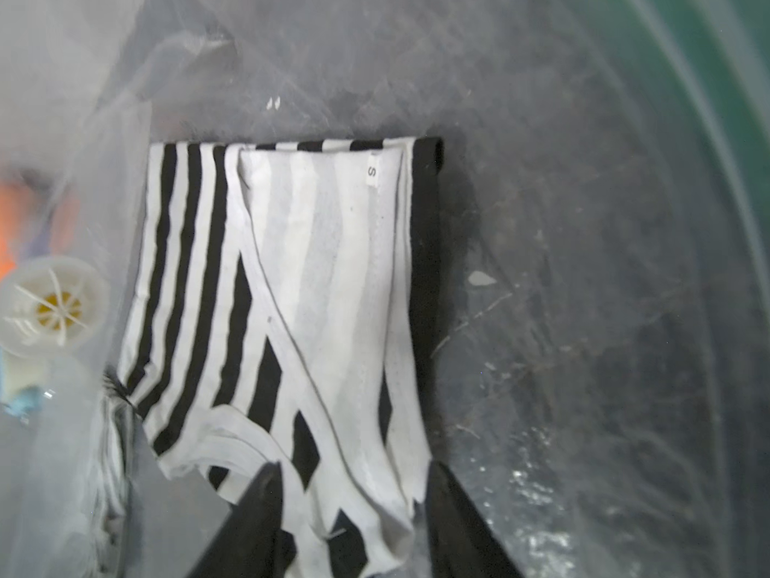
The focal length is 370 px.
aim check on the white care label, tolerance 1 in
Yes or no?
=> no
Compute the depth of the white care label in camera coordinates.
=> 5.6 in
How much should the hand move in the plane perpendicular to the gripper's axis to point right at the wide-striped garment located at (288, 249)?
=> left by 1.4 in and up by 0.7 in
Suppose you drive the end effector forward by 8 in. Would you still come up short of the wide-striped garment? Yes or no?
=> no
